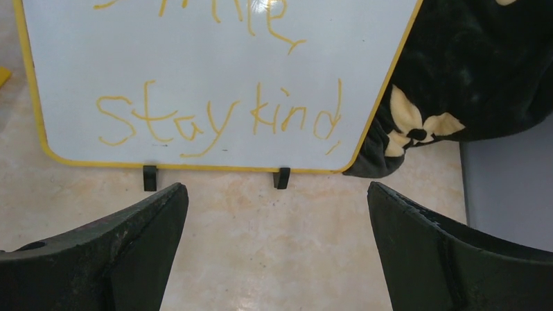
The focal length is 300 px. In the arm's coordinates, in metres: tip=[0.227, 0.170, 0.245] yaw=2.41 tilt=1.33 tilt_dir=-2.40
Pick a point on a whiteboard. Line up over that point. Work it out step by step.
Whiteboard: at (206, 73)
Going straight down, the gripper lands at: (211, 245)
Error right in the image: about -0.036 m
Error up in the image: about 0.142 m
Image right, in the arm's axes = (cos(yaw), sin(yaw)) = (cos(2.41), sin(2.41)) = (-0.744, 0.668)
Image up, in the arm's axes = (-sin(yaw), cos(yaw)) = (-0.668, -0.744)
Move = error right * image right + error up * image up = -0.036 * (-0.744, 0.668) + 0.142 * (-0.668, -0.744) = (-0.068, -0.130) m
Goal = tip + move = (0.227, 0.170) + (-0.068, -0.130) = (0.159, 0.040) m
Length of the move = sqrt((-0.068)^2 + (-0.130)^2) = 0.147 m
Already lined up (within 0.02 m)? 0.147 >= 0.02, so no
